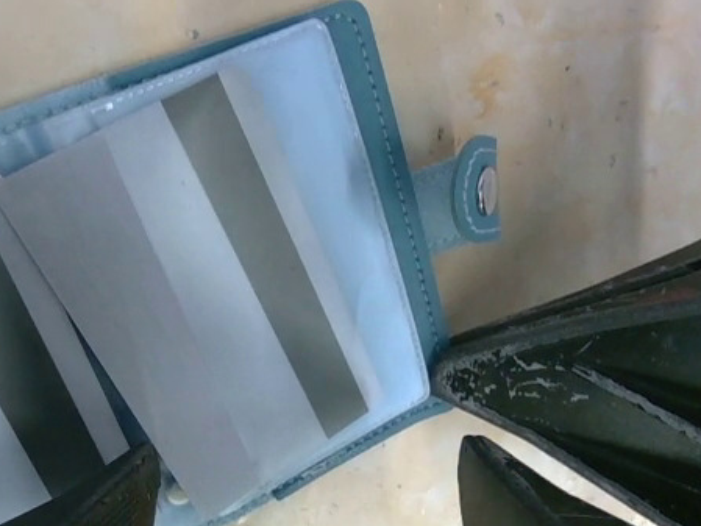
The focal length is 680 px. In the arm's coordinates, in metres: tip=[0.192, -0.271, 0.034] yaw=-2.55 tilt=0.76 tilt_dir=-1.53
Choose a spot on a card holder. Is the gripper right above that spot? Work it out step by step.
Card holder: pixel (170, 213)
Going straight down, the gripper lands at: (275, 425)
Gap right in the picture ≈ -0.024 m
Gap up in the picture ≈ 0.051 m
Picture right, in the arm's axes = (cos(yaw), sin(yaw)) = (cos(-2.55), sin(-2.55)) = (-0.830, -0.558)
Picture up, in the arm's axes = (-sin(yaw), cos(yaw)) = (0.558, -0.830)
Move = gap right × picture right + gap up × picture up = -0.024 × (-0.830, -0.558) + 0.051 × (0.558, -0.830) = (0.048, -0.029) m
Target = tip + move = (0.192, -0.271) + (0.048, -0.029) = (0.240, -0.300) m
Distance to move = √(0.048² + (-0.029)²) = 0.056 m
Lined up (within 0.02 m)? 0.056 ≥ 0.02, so no
